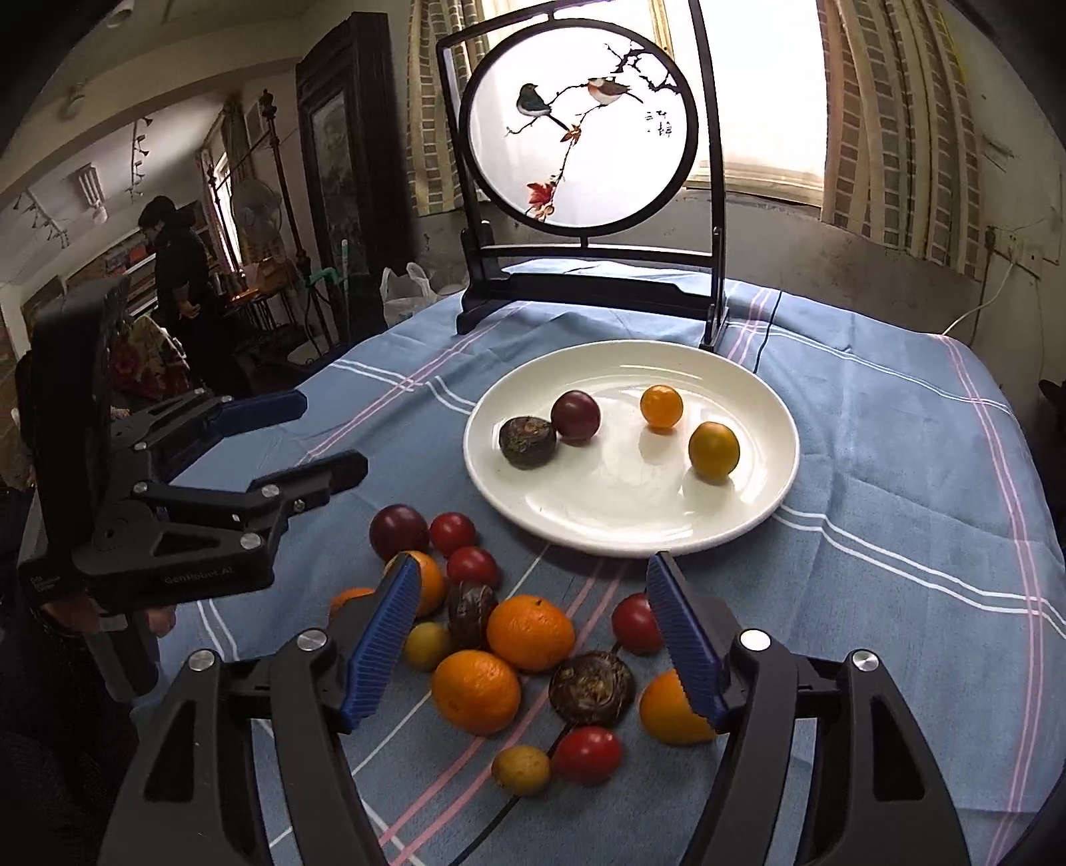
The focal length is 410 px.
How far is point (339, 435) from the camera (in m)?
0.397
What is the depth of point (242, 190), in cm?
156.9
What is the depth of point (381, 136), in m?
1.156
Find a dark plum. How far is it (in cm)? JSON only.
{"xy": [575, 415], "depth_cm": 31.0}
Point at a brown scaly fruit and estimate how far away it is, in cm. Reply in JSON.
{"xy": [528, 441], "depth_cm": 30.1}
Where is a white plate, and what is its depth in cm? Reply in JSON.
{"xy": [767, 480], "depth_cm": 25.0}
